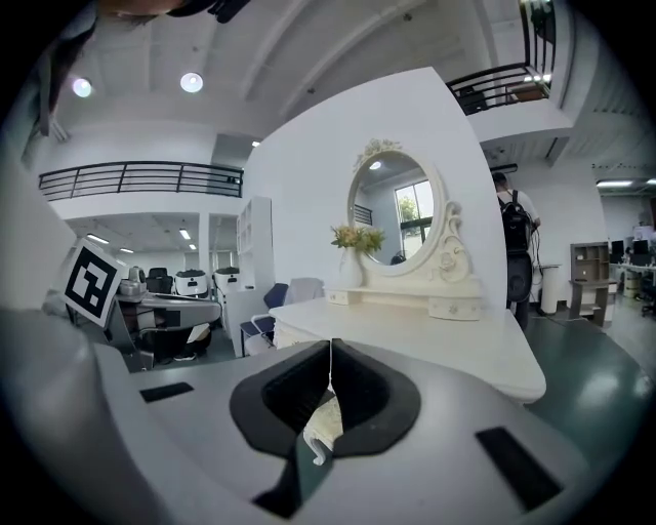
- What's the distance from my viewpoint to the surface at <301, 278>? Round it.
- 1.31 metres
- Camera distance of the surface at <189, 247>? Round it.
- 4.33 metres
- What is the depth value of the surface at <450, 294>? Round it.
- 0.41 metres
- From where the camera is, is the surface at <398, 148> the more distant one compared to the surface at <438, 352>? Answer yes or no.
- yes
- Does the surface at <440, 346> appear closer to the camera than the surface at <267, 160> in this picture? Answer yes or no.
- yes
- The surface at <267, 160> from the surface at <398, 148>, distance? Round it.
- 2.19 metres
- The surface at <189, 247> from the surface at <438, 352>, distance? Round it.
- 6.60 metres
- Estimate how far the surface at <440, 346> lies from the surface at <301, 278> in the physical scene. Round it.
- 1.13 metres
